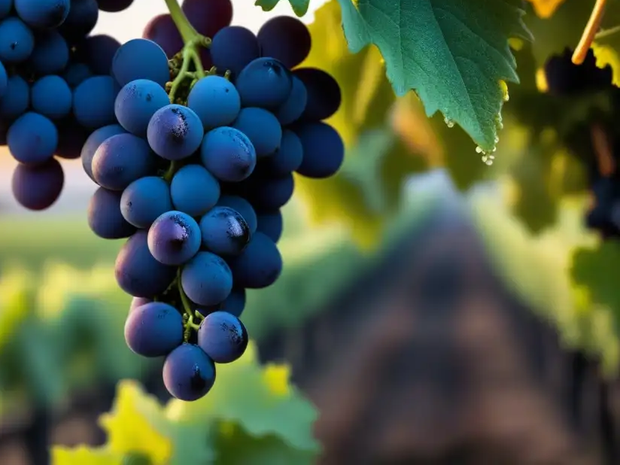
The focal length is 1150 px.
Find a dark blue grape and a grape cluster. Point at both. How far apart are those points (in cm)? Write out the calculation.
Dark blue grape: pixel (141, 268), depth ≈ 32.1 cm
Grape cluster: pixel (205, 180), depth ≈ 32.1 cm
Gap across the image ≈ 3.0 cm
Depth gap = 32.1 - 32.1 = 0.0 cm
Straight-line distance = √(gap across the image² + depth gap²) = √(3.0² + 0.0²) = 3.0 cm
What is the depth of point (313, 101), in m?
0.37
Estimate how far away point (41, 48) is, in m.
0.34
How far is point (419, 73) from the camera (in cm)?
32.5
